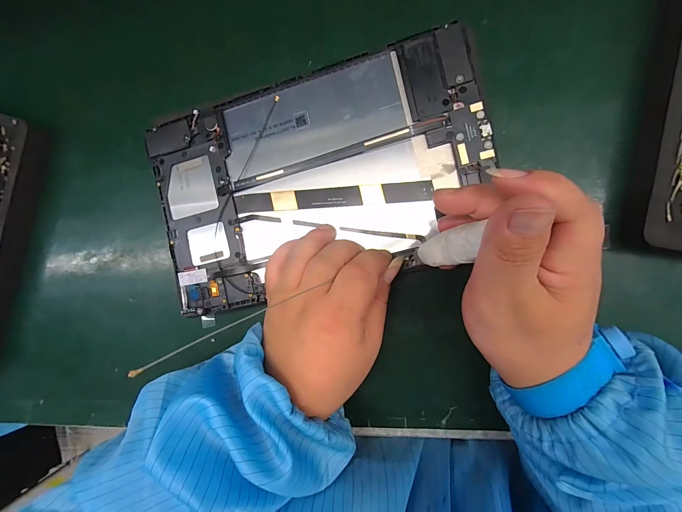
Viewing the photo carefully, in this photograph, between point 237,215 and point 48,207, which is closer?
point 237,215

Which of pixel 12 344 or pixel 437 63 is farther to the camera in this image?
pixel 12 344

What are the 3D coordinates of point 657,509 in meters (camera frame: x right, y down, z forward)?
(0.144, 0.115, 0.138)

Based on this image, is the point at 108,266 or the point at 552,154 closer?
the point at 552,154

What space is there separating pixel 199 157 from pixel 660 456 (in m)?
0.303

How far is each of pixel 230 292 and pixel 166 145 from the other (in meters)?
0.123

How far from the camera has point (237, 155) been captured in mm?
225

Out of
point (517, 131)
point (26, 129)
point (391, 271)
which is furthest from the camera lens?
point (26, 129)

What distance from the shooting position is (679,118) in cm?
18.1

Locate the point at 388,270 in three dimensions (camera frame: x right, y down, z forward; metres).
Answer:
(0.030, 0.009, 0.193)

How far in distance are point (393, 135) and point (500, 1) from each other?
0.415 feet

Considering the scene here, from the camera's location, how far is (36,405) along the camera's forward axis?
0.288m

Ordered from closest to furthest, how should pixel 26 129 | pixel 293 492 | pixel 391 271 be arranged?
pixel 293 492
pixel 391 271
pixel 26 129

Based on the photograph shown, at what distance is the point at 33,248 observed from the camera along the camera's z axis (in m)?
0.281

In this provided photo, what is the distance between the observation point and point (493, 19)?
21.6cm

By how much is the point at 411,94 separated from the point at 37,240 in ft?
1.146

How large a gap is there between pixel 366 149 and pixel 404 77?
5.2 cm

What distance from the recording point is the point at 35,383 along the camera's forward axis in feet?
0.945

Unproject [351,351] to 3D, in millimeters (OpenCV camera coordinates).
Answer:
(6, 53, 169)

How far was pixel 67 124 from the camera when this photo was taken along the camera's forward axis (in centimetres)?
27.7

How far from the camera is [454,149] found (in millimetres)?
197

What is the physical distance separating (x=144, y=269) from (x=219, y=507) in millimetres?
203

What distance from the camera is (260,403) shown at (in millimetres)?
163
